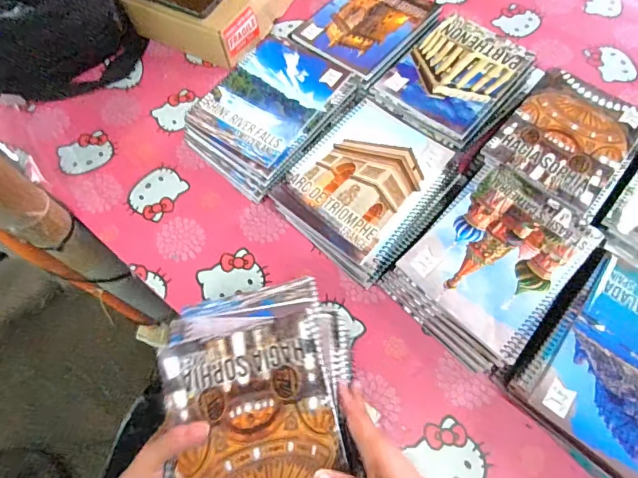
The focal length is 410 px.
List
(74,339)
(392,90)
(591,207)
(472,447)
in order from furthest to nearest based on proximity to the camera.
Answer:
1. (74,339)
2. (392,90)
3. (591,207)
4. (472,447)

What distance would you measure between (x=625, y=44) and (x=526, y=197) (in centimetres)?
43.0

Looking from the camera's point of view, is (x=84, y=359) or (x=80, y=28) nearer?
(x=80, y=28)

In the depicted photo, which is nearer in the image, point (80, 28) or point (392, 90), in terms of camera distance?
point (392, 90)

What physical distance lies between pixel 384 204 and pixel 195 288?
263mm

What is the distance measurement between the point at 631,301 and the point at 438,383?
0.756ft

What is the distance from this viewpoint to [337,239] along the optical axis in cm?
49.1

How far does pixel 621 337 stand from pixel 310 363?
0.327 meters

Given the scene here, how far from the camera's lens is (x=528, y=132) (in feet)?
1.754

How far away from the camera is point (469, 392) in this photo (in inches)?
18.33

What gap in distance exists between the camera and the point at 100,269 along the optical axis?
64.9 centimetres

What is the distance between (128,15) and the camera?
676 millimetres

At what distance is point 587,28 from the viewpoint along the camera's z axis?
696 mm

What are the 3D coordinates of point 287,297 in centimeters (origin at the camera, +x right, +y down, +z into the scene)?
(-3.5, 6.5, 46.5)

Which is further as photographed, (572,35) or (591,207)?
(572,35)

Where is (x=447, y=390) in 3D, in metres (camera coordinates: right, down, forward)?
(0.147, 0.171, 0.470)

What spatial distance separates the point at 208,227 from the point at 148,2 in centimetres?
40.3

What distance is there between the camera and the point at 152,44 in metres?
0.715

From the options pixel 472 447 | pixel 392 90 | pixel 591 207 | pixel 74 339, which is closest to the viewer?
pixel 472 447

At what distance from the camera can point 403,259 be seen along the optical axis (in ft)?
1.544

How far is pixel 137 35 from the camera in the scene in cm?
70.4

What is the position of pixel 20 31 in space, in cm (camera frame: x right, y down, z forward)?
(-45.1, -31.5, 62.5)

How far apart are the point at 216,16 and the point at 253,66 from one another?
0.121m
